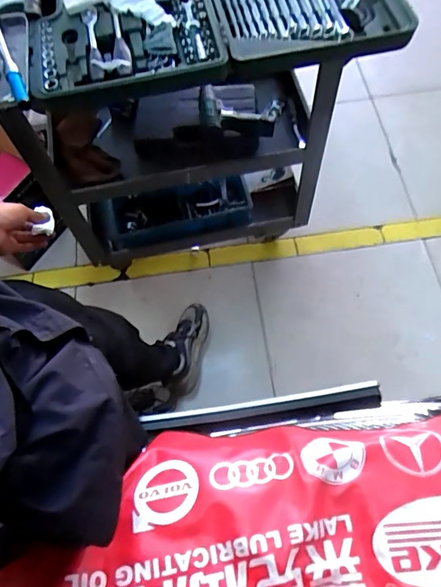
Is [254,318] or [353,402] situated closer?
[353,402]

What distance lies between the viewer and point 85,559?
517mm

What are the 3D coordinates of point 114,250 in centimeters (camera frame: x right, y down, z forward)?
(-33.6, -13.8, 144.6)

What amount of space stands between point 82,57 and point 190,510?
72.3cm

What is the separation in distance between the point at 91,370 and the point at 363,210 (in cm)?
183.9

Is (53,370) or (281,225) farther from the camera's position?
(281,225)

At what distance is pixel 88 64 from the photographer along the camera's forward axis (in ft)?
2.506

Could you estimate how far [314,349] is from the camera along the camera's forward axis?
150.3 cm

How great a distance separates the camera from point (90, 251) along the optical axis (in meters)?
1.332

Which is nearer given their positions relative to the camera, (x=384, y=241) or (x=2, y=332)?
(x=2, y=332)

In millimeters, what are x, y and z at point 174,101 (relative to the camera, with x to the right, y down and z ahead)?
(-122, -506, 1181)

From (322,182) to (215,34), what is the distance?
140.6 centimetres

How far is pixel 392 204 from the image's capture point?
6.694ft

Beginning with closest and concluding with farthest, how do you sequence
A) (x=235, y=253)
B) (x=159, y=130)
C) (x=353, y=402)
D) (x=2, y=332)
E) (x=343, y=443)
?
(x=2, y=332)
(x=343, y=443)
(x=353, y=402)
(x=159, y=130)
(x=235, y=253)

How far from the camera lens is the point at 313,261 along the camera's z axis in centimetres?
152.2

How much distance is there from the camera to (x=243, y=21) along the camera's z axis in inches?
32.48

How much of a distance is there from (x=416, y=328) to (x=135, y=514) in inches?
46.50

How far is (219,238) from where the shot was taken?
1485mm

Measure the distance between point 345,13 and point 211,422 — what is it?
2.550 ft

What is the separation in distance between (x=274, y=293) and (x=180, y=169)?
0.570 m

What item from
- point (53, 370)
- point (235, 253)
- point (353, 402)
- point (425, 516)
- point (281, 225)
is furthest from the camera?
point (235, 253)

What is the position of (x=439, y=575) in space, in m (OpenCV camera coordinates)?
(0.233, 0.299, 0.499)

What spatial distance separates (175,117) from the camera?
1181 mm
